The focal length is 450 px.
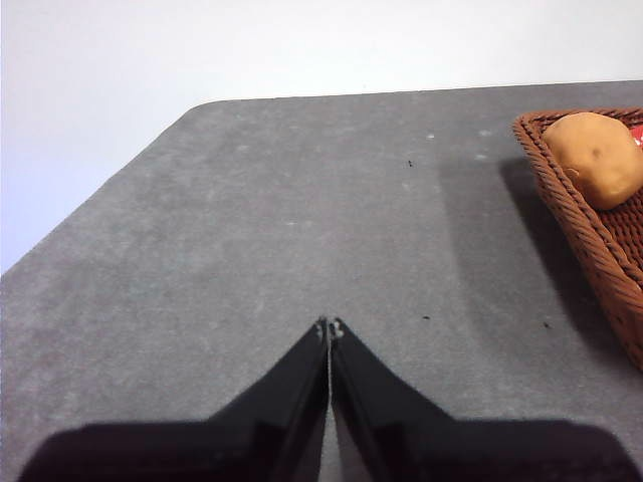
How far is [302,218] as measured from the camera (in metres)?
0.411

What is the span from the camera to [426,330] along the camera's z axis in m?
0.285

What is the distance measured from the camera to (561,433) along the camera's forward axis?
2.16 inches

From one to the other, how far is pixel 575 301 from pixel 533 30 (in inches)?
20.29

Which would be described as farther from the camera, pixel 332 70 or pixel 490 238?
pixel 332 70

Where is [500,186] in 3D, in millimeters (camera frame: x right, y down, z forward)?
(163, -53, 435)

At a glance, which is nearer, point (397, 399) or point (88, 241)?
point (397, 399)

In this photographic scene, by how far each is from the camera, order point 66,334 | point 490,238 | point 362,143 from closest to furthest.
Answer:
point 66,334
point 490,238
point 362,143

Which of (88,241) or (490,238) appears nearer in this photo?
(490,238)

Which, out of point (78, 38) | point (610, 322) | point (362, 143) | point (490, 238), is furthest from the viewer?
point (78, 38)

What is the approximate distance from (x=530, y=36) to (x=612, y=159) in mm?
415

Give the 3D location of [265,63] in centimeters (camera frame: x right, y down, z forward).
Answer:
(-9.9, -27.9, 71.8)

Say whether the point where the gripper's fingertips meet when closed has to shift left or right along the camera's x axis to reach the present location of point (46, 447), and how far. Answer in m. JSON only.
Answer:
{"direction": "left", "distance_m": 0.034}

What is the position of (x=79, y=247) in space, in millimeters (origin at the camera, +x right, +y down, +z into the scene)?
(-216, 5, 398)

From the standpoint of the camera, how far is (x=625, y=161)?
33.1 cm

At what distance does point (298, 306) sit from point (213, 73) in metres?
0.549

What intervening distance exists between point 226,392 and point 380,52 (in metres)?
0.588

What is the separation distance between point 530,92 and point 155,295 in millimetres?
584

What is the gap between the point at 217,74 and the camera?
2.405 feet

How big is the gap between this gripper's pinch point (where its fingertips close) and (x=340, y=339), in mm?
19

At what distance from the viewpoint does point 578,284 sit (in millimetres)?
311

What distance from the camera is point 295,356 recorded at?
4.13 inches

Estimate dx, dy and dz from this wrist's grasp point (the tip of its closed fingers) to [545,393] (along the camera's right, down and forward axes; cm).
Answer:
(11.4, 5.3, 10.9)

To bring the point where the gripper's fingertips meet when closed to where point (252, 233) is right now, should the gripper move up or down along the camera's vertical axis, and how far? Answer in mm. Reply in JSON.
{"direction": "up", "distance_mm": 34}

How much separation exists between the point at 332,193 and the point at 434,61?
1.206 ft

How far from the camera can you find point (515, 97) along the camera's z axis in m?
0.645

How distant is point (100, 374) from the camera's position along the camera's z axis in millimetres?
276
